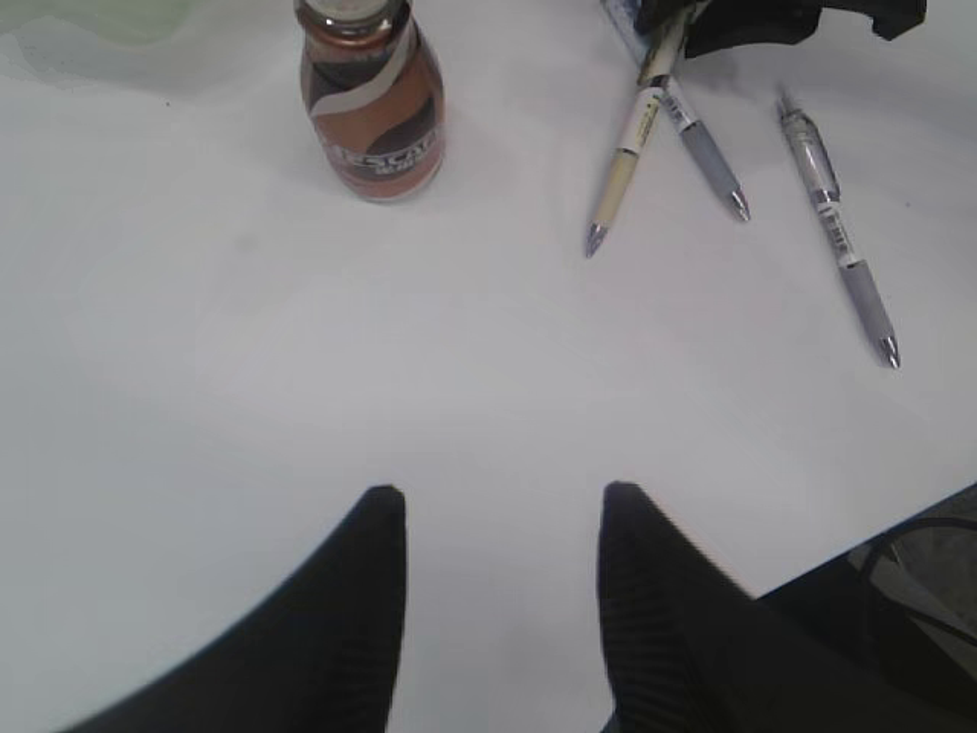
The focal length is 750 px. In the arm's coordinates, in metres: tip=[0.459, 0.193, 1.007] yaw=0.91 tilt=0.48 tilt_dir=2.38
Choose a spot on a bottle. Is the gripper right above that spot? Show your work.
Bottle: pixel (371, 75)
Spot straight below the gripper: (469, 462)
Offset right in the image ≈ -0.039 m
Offset up in the image ≈ 0.141 m
Image right, in the arm's axes = (cos(yaw), sin(yaw)) = (cos(0.91), sin(0.91)) = (0.614, 0.790)
Image up, in the arm's axes = (-sin(yaw), cos(yaw)) = (-0.790, 0.614)
Move = offset right · image right + offset up · image up = -0.039 · (0.614, 0.790) + 0.141 · (-0.790, 0.614) = (-0.135, 0.056) m
New position = tip + move = (0.459, 0.193) + (-0.135, 0.056) = (0.324, 0.249) m
Distance to move = √((-0.135)² + 0.056²) = 0.146 m
Lined up (within 0.02 m)? 0.146 ≥ 0.02, so no
